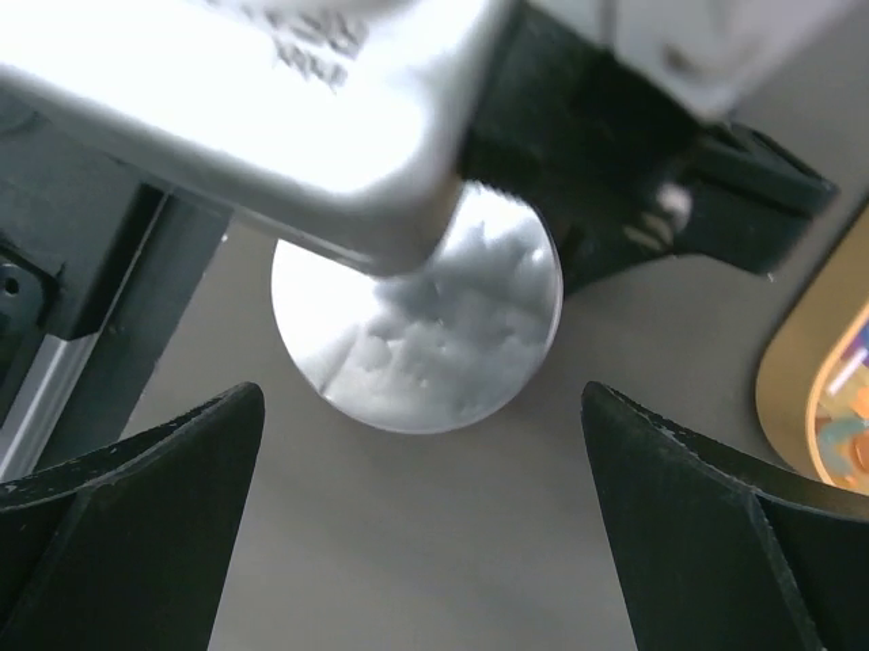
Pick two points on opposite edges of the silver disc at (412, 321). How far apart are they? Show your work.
Real size ≈ 8.0 cm
Endpoints: (292, 358), (561, 277)
Size in the image = √((561 - 292)² + (358 - 277)²) = 281 px
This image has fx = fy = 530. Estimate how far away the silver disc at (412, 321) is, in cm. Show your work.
Depth = focal length · real size / size in the image = 530 · 8.0 / 281 = 15.1 cm
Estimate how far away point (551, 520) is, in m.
0.221
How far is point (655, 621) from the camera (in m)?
0.101
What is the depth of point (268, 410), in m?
0.229
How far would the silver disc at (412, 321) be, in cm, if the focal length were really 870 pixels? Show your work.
Depth = focal length · real size / size in the image = 870 · 8.0 / 281 = 24.8 cm
